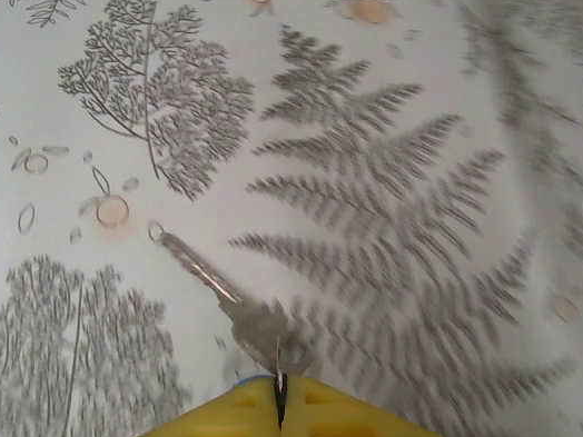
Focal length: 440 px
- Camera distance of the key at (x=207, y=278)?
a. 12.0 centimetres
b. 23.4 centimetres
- a
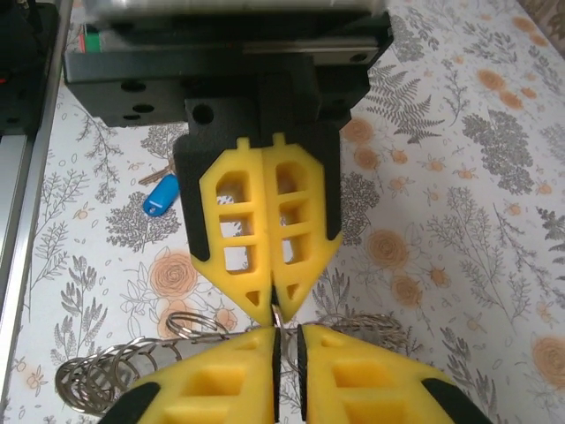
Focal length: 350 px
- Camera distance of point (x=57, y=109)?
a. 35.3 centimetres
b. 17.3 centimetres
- a
